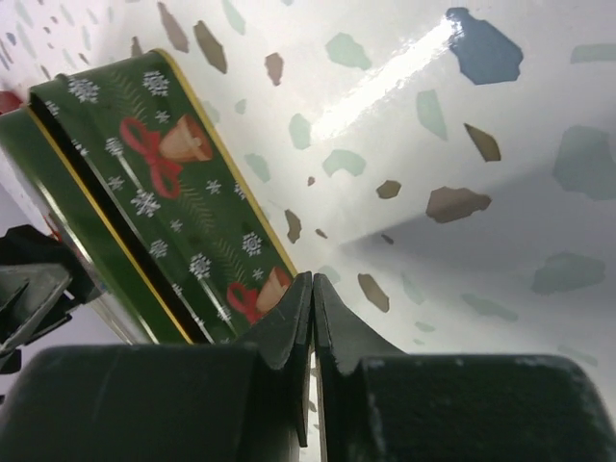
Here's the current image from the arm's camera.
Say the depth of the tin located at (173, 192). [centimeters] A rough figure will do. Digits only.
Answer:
16
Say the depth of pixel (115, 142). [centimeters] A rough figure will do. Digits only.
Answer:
15
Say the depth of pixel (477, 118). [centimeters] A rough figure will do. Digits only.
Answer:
10
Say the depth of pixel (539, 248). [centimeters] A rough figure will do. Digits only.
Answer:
10
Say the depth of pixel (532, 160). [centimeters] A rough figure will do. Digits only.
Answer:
9
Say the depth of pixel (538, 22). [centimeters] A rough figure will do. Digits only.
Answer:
8
